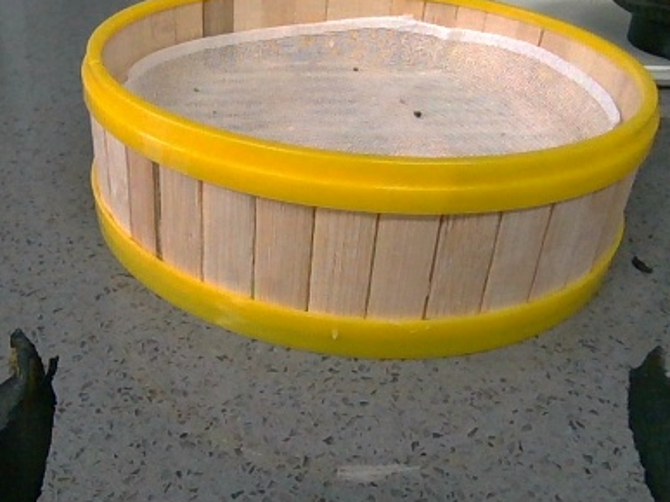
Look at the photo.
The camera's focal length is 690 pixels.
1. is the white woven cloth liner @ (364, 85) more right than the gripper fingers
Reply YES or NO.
YES.
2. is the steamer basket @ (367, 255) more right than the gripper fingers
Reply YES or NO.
YES.
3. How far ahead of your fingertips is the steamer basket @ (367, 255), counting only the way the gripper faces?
89 mm in the pointing direction.
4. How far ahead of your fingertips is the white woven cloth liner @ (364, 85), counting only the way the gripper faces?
Roughly 259 mm.
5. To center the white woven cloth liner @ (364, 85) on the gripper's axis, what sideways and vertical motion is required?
Move the gripper 37 mm right and 34 mm down.
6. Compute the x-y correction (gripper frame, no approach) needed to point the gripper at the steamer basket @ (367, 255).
To line the gripper up with the steamer basket @ (367, 255) in its own frame, it should move 18 mm right and 30 mm down.
